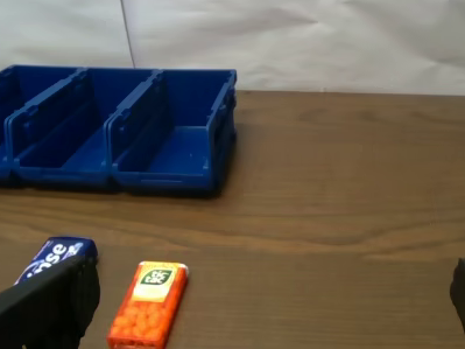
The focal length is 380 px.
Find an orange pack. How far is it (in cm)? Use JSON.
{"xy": [147, 312], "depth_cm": 24.6}
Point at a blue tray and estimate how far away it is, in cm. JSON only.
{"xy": [56, 126], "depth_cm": 40.0}
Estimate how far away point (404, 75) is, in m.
0.588
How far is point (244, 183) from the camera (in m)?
0.395
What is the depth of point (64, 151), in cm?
41.1
